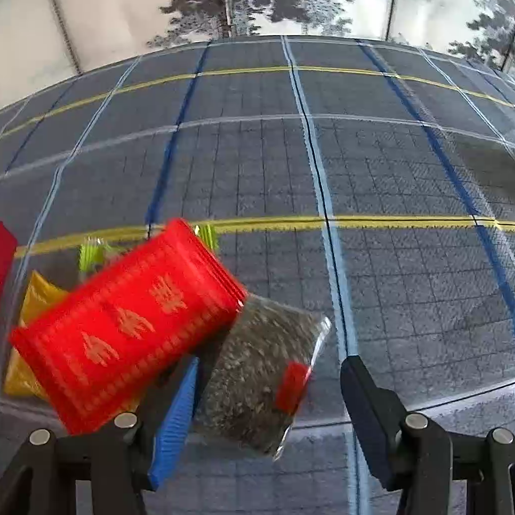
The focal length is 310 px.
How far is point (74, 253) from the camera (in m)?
0.167
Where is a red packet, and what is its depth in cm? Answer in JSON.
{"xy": [157, 302], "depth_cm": 12.7}
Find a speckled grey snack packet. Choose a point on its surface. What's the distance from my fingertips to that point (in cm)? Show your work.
Where the fingertips would meet: pixel (272, 363), depth: about 12.9 cm
Speckled grey snack packet: pixel (271, 335), depth: about 11.4 cm
Ahead = object depth - fingertip depth = 11.4 - 12.9 = -1.5 cm
Right of the fingertips: about -0.1 cm
Down from the fingertips: about -1.5 cm
Straight-line distance = sqrt(ahead^2 + right^2 + down^2) = sqrt((-1.5)^2 + (-0.1)^2 + (-1.5)^2) = 2.1 cm
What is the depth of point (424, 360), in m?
0.132
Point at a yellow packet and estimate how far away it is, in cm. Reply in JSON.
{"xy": [43, 295], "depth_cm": 13.4}
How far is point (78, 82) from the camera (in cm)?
31.5
